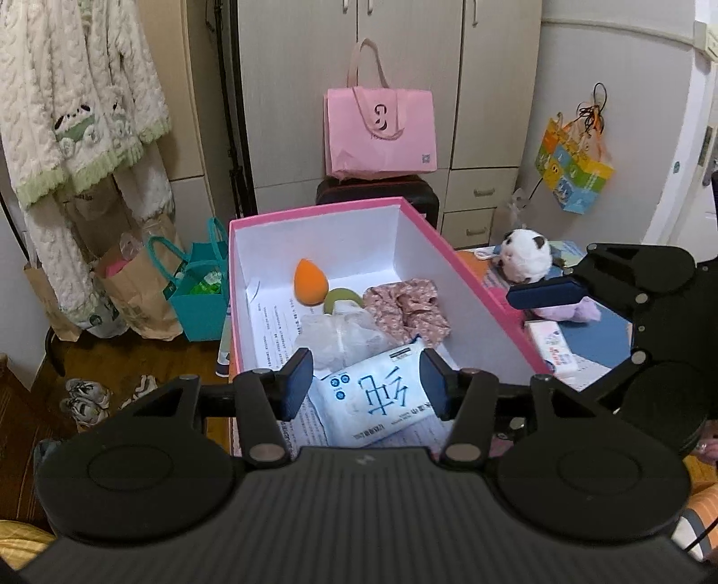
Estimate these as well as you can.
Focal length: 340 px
- If the white plush toy near <524, 258> is towed to the right on screen, is it being pulled toward the small white packet near <370, 400>?
- no
- If one sentence says the white plush toy near <524, 258> is not left of centre and another says the white plush toy near <524, 258> is not right of centre, which sentence is correct, the first or the second?
- the first
